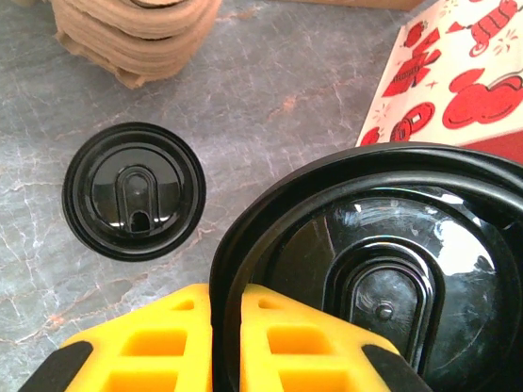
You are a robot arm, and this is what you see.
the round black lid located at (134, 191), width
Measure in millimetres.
89mm
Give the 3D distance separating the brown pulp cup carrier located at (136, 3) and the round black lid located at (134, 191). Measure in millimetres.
119mm
